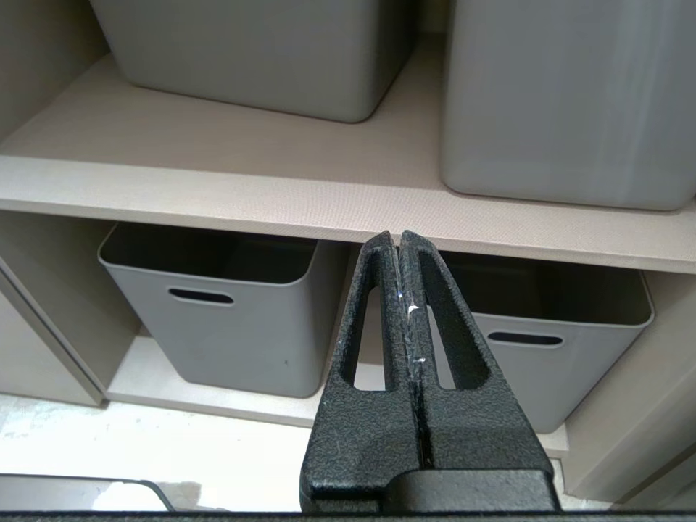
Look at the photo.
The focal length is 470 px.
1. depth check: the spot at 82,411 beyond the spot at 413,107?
yes
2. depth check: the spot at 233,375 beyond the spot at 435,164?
yes
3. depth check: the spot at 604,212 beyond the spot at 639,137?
yes
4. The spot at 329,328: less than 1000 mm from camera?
yes
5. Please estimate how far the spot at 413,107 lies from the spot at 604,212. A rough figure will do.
around 252 mm
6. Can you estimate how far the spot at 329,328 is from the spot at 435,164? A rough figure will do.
around 315 mm
